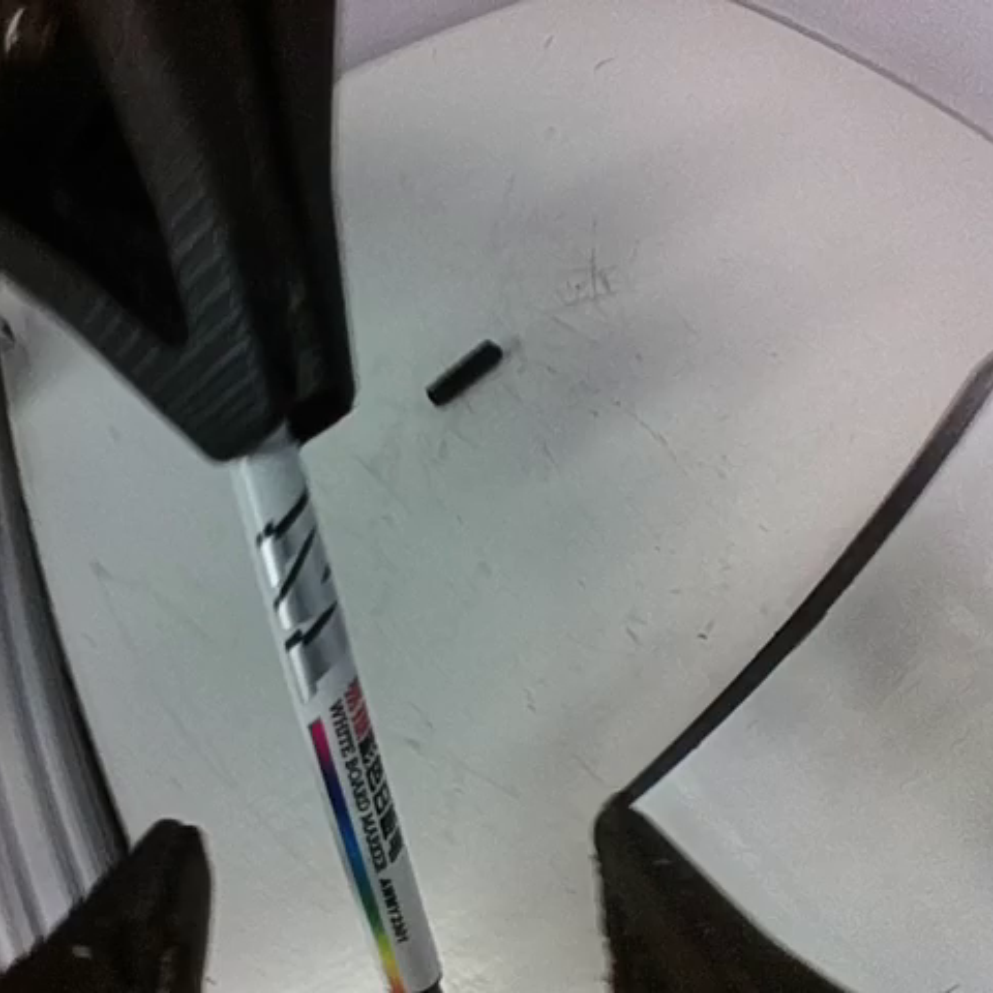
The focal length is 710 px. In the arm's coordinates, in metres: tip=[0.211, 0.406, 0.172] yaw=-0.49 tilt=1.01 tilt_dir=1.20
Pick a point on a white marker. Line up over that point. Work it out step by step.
White marker: at (342, 745)
Spot straight below the gripper: (417, 856)
Offset right in the picture: about -0.008 m
Offset up in the picture: about 0.015 m
Picture right, in the arm's axes = (cos(yaw), sin(yaw)) = (cos(-0.49), sin(-0.49)) = (0.882, -0.471)
Picture up, in the arm's axes = (-sin(yaw), cos(yaw)) = (0.471, 0.882)
Move = offset right * picture right + offset up * picture up = -0.008 * (0.882, -0.471) + 0.015 * (0.471, 0.882) = (0.000, 0.017) m
New position = tip + move = (0.211, 0.406) + (0.000, 0.017) = (0.211, 0.423) m
Distance to move = sqrt(0.000^2 + 0.017^2) = 0.017 m
Lined up before moving (within 0.02 m)? 0.017 < 0.02, so yes
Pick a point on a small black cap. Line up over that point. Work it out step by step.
Small black cap: at (460, 371)
Spot straight below the gripper: (417, 856)
Offset right in the picture: about -0.002 m
Offset up in the picture: about 0.229 m
Picture right, in the arm's axes = (cos(yaw), sin(yaw)) = (cos(-0.49), sin(-0.49)) = (0.882, -0.471)
Picture up, in the arm's axes = (-sin(yaw), cos(yaw)) = (0.471, 0.882)
Move = offset right * picture right + offset up * picture up = -0.002 * (0.882, -0.471) + 0.229 * (0.471, 0.882) = (0.106, 0.203) m
New position = tip + move = (0.211, 0.406) + (0.106, 0.203) = (0.317, 0.609) m
Distance to move = sqrt(0.106^2 + 0.203^2) = 0.229 m
Lined up before moving (within 0.02 m)? 0.229 >= 0.02, so no
